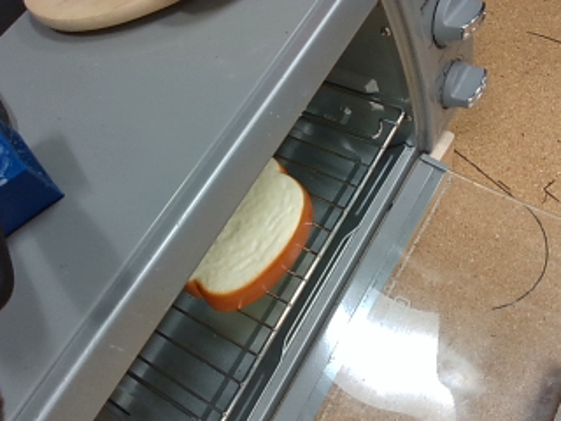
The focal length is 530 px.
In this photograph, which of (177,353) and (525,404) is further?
(525,404)

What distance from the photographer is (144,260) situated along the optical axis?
0.232 meters

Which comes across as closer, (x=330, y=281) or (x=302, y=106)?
(x=302, y=106)

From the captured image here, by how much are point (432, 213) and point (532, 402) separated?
0.171m

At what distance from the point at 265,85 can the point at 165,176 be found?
0.216ft

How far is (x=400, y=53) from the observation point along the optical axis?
1.116 ft

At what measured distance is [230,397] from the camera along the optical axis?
12.94 inches

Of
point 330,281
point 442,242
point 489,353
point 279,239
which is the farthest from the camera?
point 442,242

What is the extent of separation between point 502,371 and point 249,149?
279 millimetres

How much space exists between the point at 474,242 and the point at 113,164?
320mm

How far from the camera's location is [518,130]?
0.505 m

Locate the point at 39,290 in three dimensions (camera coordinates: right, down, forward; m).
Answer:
(-0.109, 0.035, 0.234)

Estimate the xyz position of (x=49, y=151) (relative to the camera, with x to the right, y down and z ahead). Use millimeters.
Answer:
(-120, -29, 271)

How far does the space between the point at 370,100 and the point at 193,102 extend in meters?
0.166

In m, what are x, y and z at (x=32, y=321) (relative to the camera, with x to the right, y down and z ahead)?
(-0.109, 0.047, 0.228)

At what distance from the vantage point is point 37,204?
0.245 metres

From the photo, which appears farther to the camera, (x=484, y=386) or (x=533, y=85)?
(x=533, y=85)

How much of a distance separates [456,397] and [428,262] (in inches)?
4.37

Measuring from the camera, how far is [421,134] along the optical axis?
1.335ft

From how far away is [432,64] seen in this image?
0.364m

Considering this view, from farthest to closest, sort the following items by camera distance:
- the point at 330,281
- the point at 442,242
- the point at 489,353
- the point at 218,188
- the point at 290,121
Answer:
the point at 442,242
the point at 489,353
the point at 330,281
the point at 290,121
the point at 218,188

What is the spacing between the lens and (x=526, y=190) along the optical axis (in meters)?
0.475

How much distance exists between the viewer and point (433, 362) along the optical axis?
42.1 cm
